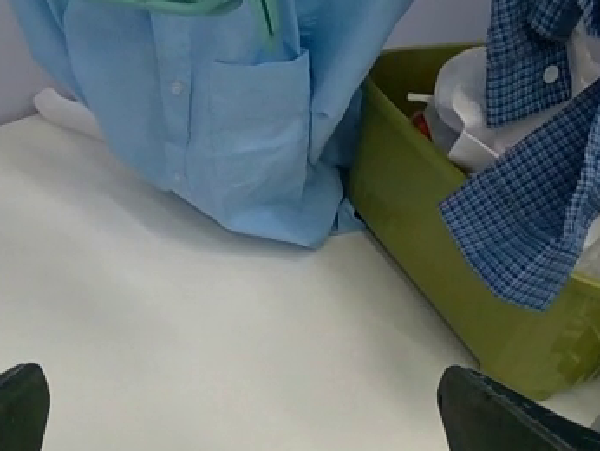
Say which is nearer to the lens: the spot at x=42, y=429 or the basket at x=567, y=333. the spot at x=42, y=429
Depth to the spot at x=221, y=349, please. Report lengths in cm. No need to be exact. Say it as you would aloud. sixty centimetres
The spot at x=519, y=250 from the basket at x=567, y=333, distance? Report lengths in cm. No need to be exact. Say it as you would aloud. nine centimetres
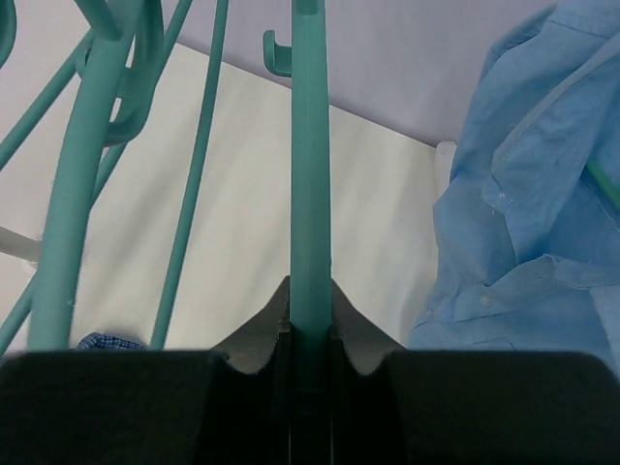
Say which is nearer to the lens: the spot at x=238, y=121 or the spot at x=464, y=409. the spot at x=464, y=409
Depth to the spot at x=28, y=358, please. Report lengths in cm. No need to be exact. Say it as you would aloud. three centimetres
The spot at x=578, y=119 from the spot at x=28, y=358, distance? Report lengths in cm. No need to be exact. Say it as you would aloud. twenty-six centimetres
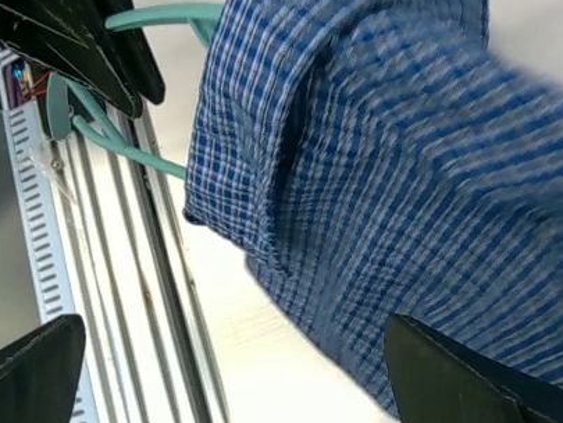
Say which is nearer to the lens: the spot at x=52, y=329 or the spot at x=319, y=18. the spot at x=52, y=329
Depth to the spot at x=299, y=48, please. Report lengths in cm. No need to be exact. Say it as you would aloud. sixteen centimetres
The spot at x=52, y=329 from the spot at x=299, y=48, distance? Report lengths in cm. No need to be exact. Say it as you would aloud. ten centimetres
